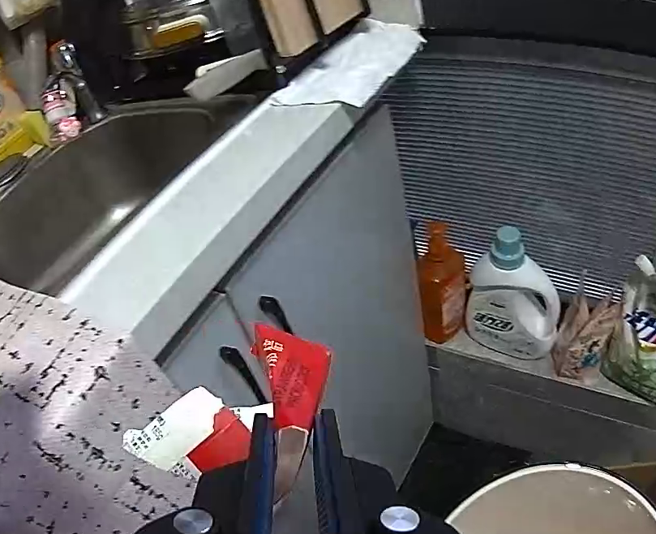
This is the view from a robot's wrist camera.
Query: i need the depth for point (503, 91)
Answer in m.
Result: It's 0.657 m away.
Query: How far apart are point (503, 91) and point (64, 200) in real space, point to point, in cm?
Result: Just about 65.3 cm.
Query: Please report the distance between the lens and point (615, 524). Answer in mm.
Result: Depth: 366 mm.
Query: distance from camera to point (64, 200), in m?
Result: Roughly 0.649 m.
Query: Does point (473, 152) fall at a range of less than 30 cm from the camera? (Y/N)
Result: N
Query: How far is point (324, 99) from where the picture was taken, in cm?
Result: It's roughly 48.9 cm from the lens.
